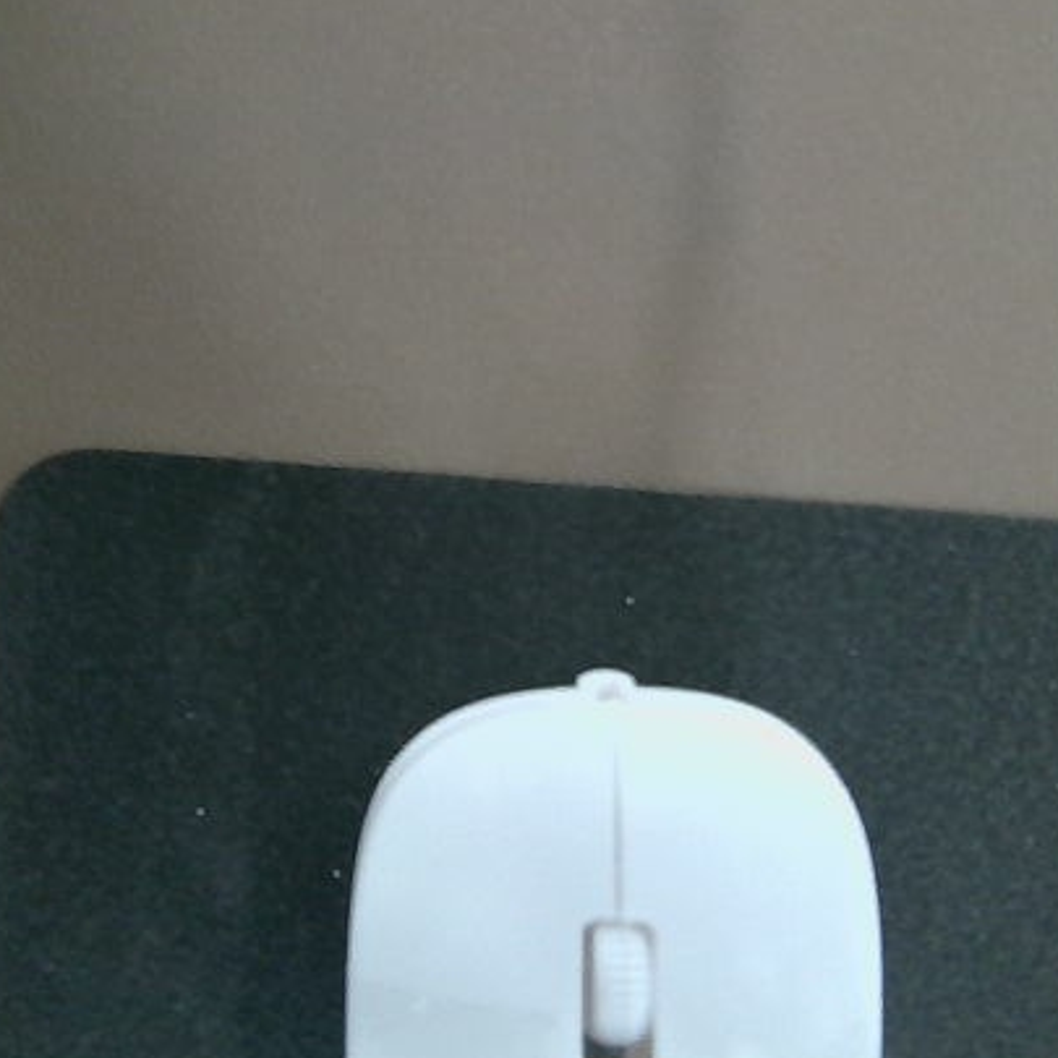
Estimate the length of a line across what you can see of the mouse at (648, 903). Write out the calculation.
True size ≈ 5.3 cm
Edge pixels: (351, 903), (876, 903)
Size in pixels = 876 − 351 = 525 px
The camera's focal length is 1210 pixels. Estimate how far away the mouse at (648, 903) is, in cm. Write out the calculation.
Distance from the camera = focal length × true size / size in pixels = 1210 × 5.3 / 525 = 12.2 cm
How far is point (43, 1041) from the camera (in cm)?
15.5
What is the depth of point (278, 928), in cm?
15.9
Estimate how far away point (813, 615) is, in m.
0.166
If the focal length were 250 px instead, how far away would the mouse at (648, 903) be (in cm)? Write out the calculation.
Distance from the camera = focal length × true size / size in pixels = 250 × 5.3 / 525 = 2.5 cm
